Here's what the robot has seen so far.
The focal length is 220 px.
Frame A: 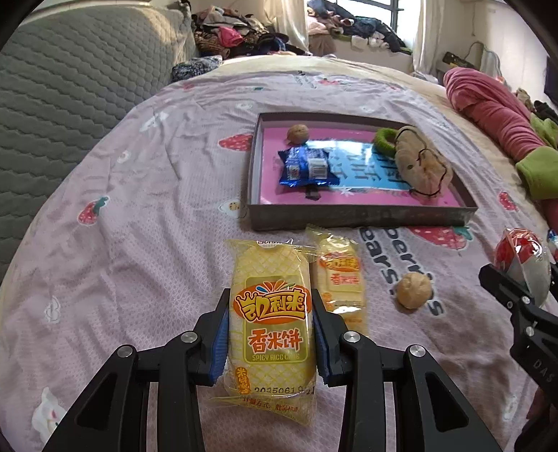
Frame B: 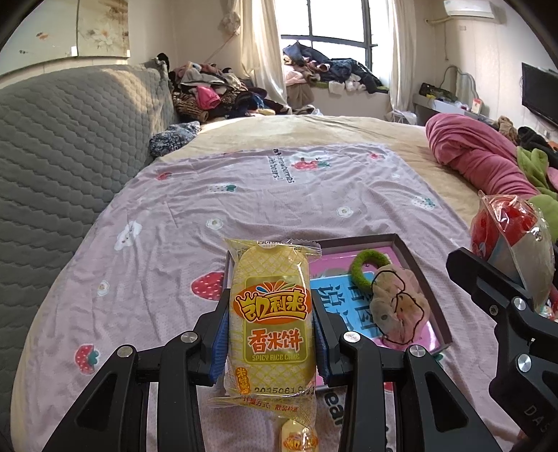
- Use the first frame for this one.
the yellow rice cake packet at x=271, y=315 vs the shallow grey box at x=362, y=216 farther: The shallow grey box
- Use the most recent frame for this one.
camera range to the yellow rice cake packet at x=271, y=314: 3.7 inches
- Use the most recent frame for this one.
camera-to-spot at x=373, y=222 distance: 17.0 inches
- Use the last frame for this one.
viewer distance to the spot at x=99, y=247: 15.2 inches
